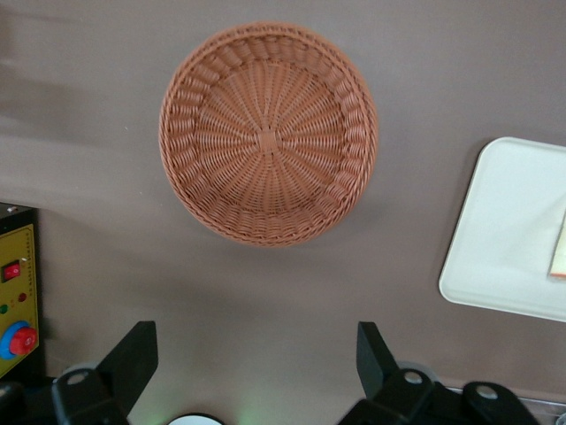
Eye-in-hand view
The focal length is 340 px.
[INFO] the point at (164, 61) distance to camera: 491 millimetres
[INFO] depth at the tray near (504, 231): 533 millimetres
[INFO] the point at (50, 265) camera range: 583 millimetres
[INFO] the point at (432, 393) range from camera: 99 millimetres
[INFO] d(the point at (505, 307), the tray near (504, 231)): 133 millimetres
